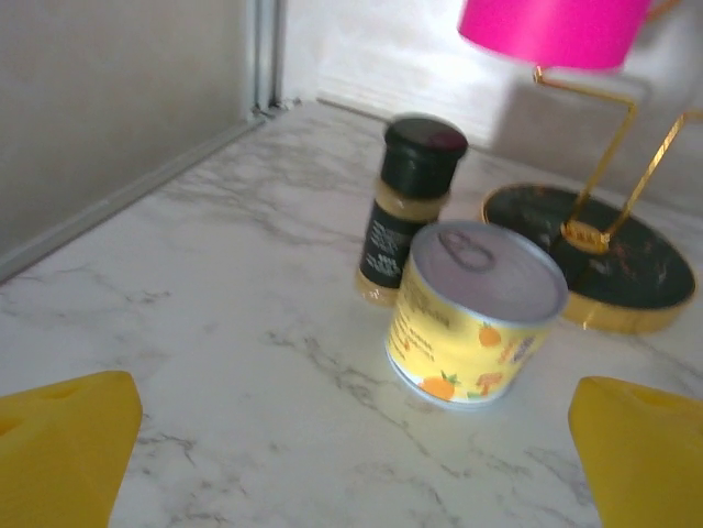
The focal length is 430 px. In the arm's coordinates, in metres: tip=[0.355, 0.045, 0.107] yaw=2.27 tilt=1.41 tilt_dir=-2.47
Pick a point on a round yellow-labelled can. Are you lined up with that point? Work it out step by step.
Round yellow-labelled can: at (481, 294)
Going straight down, the gripper lands: below the image
Error right in the image ≈ 0.062 m
Error up in the image ≈ 0.083 m
Image right, in the arm's axes = (cos(yaw), sin(yaw)) = (cos(2.27), sin(2.27)) = (-0.644, 0.765)
Image up, in the arm's axes = (-sin(yaw), cos(yaw)) = (-0.765, -0.644)
Move = error right × image right + error up × image up = 0.062 × (-0.644, 0.765) + 0.083 × (-0.765, -0.644) = (-0.103, -0.006) m
New position = tip + move = (0.355, 0.045) + (-0.103, -0.006) = (0.252, 0.039) m
Length of the move = √((-0.103)² + (-0.006)²) = 0.103 m
Lined up (within 0.02 m)? 0.103 ≥ 0.02, so no
